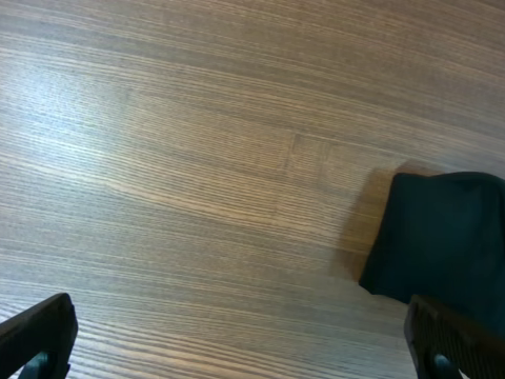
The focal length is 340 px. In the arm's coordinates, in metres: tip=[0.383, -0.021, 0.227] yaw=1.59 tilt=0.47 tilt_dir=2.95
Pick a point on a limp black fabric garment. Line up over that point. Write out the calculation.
Limp black fabric garment: at (476, 247)
Spot straight below the gripper: (215, 225)
Gap right in the picture ≈ 0.264 m
Gap up in the picture ≈ -0.021 m
Picture right, in the arm's axes = (cos(yaw), sin(yaw)) = (cos(1.59), sin(1.59)) = (-0.019, 1.000)
Picture up, in the arm's axes = (-sin(yaw), cos(yaw)) = (-1.000, -0.019)
Move = gap right * picture right + gap up * picture up = 0.264 * (-0.019, 1.000) + (-0.021) * (-1.000, -0.019) = (0.016, 0.264) m
New position = tip + move = (0.383, -0.021) + (0.016, 0.264) = (0.399, 0.243) m
Length of the move = sqrt(0.016^2 + 0.264^2) = 0.264 m
Lined up already (within 0.02 m)? 0.264 >= 0.02, so no
